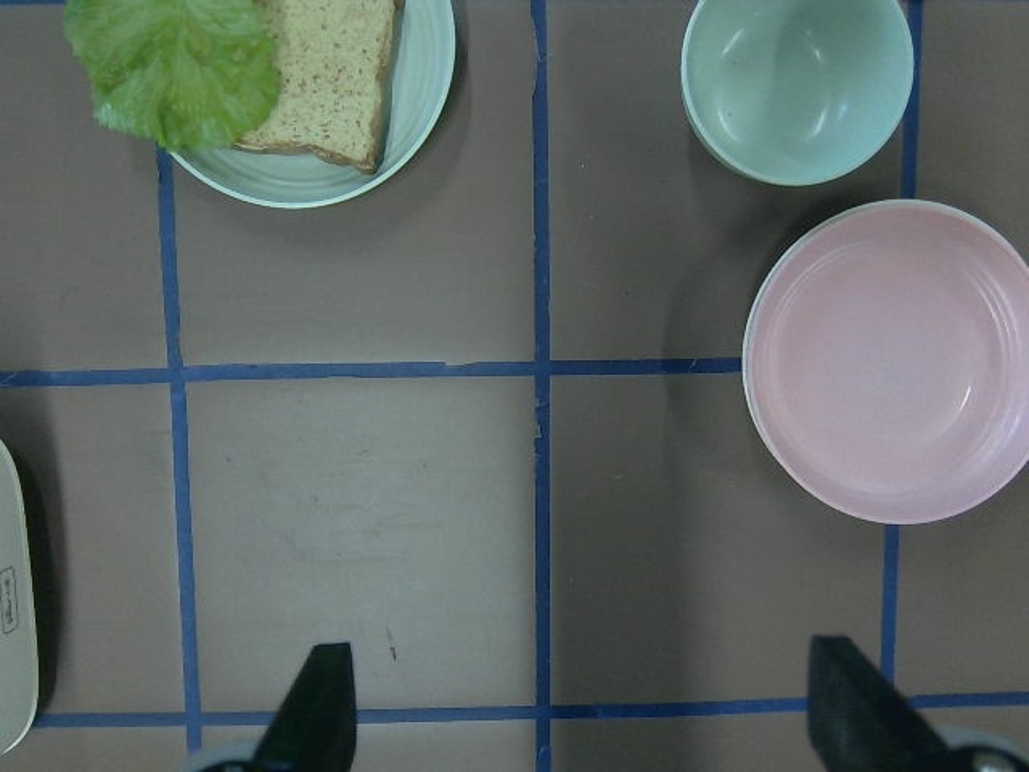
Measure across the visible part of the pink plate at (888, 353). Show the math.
True size ~ 20.5 cm
Opposite edges: (885, 201), (885, 521)
Size in the image = 521 - 201 = 320 px
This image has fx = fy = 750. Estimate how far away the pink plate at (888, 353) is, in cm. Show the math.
Distance from the camera = focal length * true size / size in the image = 750 * 20.5 / 320 = 48.0 cm
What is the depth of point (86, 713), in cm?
51.4
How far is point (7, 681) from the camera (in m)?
0.47
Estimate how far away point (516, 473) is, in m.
0.51
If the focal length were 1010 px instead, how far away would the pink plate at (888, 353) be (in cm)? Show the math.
Distance from the camera = focal length * true size / size in the image = 1010 * 20.5 / 320 = 64.7 cm
